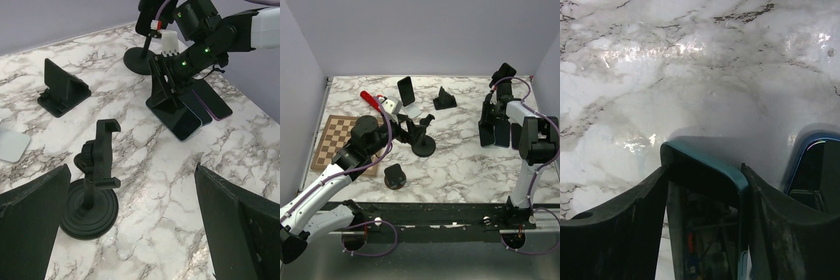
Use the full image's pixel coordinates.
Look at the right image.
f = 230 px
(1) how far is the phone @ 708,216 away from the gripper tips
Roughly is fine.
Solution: 3 cm.
